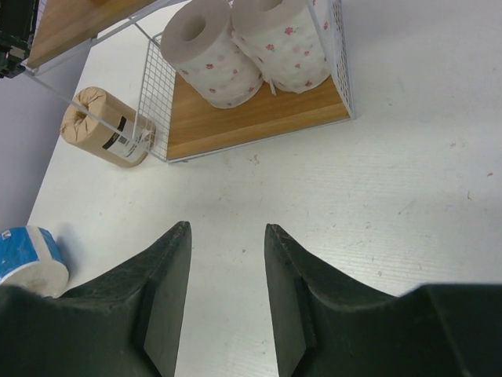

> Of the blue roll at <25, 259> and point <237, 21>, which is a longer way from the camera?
the blue roll at <25, 259>
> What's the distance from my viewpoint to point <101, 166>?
about 642 mm
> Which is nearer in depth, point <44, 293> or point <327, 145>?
point <327, 145>
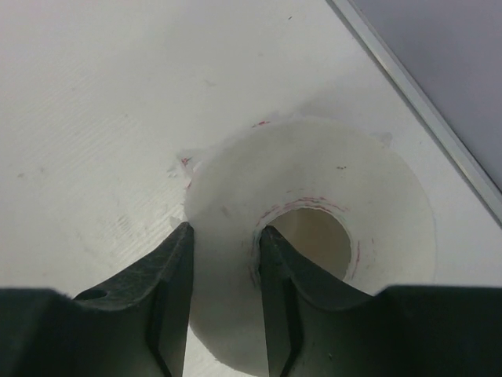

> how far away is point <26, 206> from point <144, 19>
about 174 mm
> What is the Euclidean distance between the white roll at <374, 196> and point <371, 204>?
about 3 mm
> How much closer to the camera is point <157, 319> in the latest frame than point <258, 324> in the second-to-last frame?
330 mm
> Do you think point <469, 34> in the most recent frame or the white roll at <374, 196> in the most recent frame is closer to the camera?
the white roll at <374, 196> in the most recent frame
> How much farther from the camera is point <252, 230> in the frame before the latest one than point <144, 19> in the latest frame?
187 mm
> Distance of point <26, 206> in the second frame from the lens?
about 258 mm
